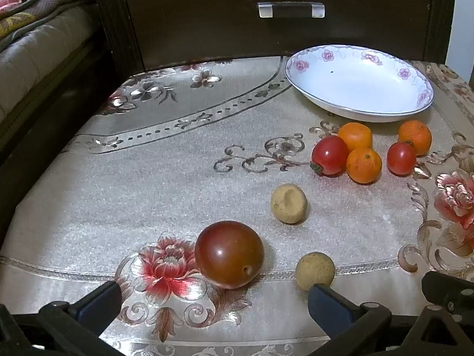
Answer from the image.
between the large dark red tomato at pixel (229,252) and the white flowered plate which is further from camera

The white flowered plate

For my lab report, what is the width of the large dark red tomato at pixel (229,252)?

Around 1.6 inches

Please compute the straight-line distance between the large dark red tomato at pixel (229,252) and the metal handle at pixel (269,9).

Around 13.0 inches

